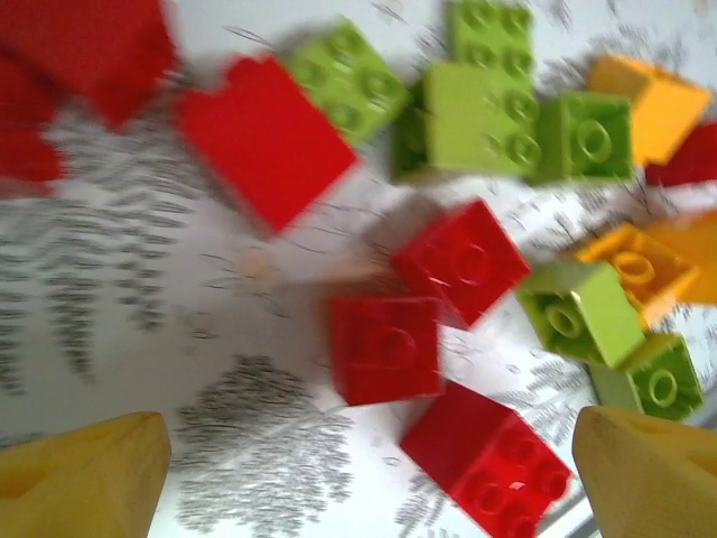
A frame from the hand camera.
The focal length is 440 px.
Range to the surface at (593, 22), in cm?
18.5 cm

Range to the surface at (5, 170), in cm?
9.7 cm

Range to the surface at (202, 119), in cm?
10.8 cm

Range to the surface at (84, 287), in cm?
12.7 cm

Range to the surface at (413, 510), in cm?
15.9 cm

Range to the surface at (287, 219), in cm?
11.4 cm

